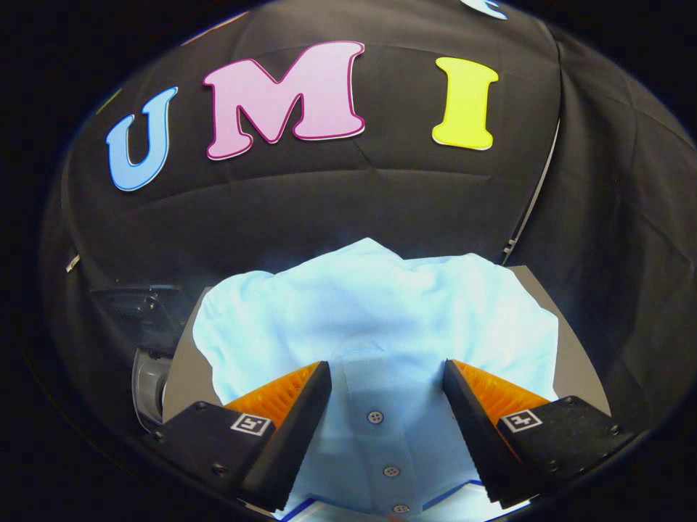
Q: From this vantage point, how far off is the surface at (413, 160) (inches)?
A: 19 inches
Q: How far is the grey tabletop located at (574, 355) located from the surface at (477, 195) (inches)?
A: 20 inches
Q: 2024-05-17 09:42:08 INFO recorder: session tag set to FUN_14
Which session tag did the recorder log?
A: FUN_14
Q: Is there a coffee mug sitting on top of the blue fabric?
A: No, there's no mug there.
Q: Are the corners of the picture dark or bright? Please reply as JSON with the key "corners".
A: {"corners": "dark"}
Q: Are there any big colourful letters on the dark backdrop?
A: Yes, there are colourful letters on the black cloth.
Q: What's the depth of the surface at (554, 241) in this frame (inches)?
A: 20 inches
